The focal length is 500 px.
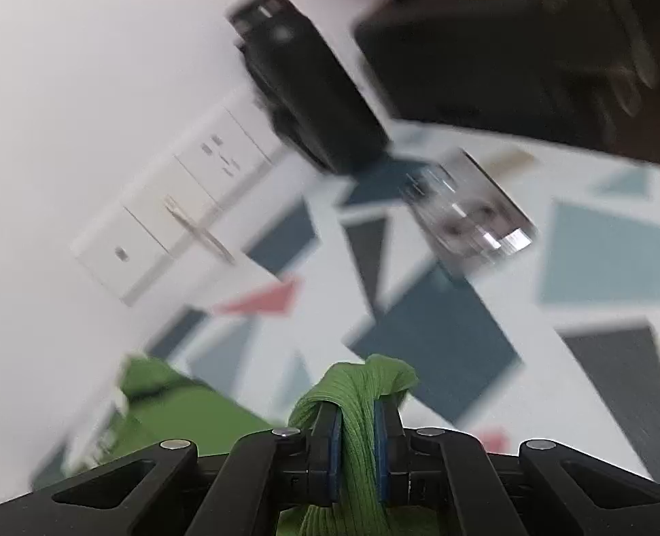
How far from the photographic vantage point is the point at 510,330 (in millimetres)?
324

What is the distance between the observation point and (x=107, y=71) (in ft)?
1.68

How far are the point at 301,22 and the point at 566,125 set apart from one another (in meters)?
0.29

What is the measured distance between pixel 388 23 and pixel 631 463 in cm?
50.0

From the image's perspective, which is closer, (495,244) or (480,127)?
(495,244)

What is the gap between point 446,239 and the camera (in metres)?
0.41

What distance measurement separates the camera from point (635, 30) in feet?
1.47

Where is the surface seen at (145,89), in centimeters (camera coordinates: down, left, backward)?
(-20.6, 21.4, -53.9)

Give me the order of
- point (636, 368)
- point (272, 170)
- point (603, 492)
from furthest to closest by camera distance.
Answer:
point (272, 170)
point (636, 368)
point (603, 492)

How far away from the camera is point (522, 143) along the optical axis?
0.46 meters

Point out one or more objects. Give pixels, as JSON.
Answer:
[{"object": "clear glass", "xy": [472, 216]}]

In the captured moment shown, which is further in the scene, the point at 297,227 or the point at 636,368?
the point at 297,227

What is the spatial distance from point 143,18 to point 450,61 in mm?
347

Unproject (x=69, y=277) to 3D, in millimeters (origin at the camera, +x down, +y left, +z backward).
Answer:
(9, 315, -563)

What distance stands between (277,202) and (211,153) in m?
0.11

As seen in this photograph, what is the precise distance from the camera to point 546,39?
0.39 meters

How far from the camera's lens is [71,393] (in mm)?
600

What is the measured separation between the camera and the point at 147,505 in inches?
2.61
